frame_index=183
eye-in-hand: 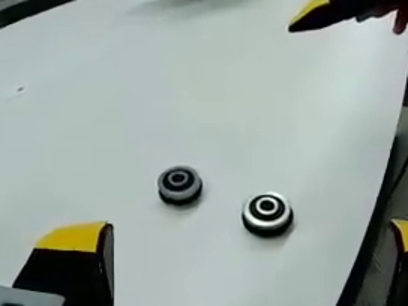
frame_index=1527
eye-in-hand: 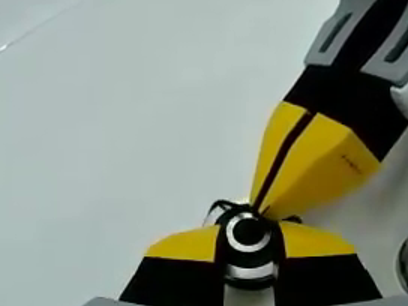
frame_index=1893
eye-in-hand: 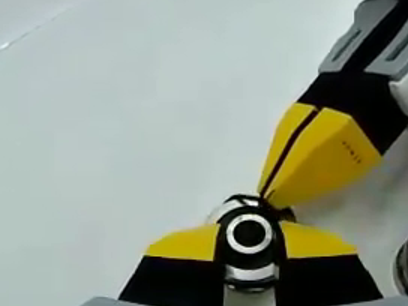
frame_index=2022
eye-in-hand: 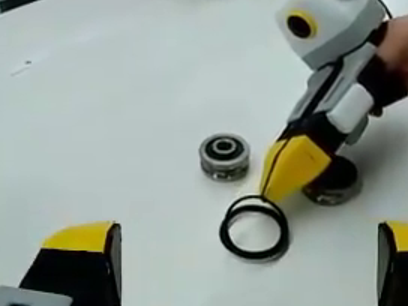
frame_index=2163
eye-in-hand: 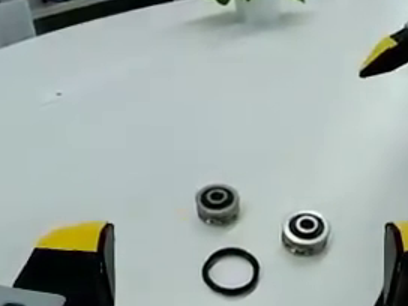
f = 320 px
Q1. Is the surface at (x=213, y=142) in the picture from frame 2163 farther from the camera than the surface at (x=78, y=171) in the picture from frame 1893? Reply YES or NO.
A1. YES

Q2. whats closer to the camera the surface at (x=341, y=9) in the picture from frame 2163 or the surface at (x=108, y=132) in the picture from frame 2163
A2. The surface at (x=108, y=132) in the picture from frame 2163

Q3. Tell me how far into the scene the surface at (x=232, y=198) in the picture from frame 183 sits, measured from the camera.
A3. 30.7 cm

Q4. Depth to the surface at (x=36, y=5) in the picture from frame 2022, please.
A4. 87.2 cm

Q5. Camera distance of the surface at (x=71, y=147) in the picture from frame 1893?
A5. 20.8 cm

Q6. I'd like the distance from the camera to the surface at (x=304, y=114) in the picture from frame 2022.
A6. 23.7 cm

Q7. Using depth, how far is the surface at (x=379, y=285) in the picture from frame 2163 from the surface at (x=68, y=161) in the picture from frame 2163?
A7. 37.2 cm

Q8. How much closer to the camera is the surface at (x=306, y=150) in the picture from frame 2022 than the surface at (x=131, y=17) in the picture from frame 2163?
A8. 89.5 cm

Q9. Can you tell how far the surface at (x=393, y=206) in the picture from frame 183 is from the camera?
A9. 29.2 cm

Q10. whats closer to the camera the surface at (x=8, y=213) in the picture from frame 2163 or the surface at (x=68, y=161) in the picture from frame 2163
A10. The surface at (x=8, y=213) in the picture from frame 2163

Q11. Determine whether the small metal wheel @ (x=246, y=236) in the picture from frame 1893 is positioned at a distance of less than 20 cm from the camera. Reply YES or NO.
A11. YES

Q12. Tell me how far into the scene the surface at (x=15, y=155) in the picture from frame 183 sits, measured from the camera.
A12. 37.8 cm

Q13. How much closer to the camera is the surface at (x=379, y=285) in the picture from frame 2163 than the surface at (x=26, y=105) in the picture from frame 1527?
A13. 3.5 cm

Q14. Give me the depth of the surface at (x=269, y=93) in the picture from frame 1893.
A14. 22.0 cm

